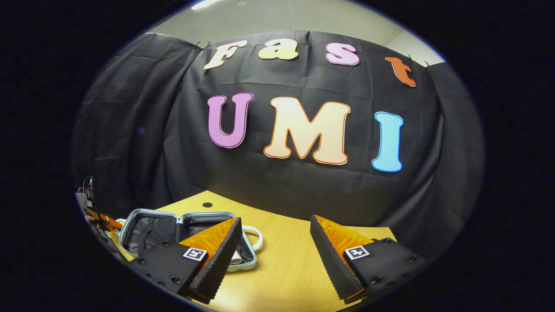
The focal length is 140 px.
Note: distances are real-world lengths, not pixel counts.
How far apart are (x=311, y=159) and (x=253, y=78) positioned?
1.932 ft

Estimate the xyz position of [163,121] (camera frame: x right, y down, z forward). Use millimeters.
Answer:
(-857, -327, 728)

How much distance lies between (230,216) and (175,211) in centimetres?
31.4

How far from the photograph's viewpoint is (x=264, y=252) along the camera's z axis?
1.296ft

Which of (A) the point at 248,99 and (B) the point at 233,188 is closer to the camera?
(A) the point at 248,99

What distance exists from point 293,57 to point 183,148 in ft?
3.152

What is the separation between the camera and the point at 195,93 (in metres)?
0.706

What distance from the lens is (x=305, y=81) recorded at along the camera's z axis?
0.588 meters

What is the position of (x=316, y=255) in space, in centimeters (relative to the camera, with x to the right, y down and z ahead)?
(14.8, 40.7, 38.8)

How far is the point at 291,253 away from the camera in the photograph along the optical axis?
0.400 meters

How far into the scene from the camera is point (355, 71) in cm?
50.3

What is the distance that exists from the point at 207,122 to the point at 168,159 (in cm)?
53.2

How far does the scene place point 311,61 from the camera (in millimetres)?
576

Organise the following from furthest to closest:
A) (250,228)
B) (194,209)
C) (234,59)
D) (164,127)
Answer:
1. (164,127)
2. (234,59)
3. (194,209)
4. (250,228)

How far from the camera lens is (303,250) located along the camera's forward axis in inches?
16.48

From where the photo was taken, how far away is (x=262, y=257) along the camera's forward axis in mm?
371

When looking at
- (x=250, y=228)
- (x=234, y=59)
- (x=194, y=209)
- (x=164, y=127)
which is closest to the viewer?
(x=250, y=228)

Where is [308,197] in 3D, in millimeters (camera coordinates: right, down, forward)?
(138, 195, 594)

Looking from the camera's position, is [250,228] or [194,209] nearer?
[250,228]

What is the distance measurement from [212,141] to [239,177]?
0.883 ft

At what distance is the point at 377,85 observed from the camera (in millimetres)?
468

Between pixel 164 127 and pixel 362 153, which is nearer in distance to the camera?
pixel 362 153

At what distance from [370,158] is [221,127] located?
0.739 metres
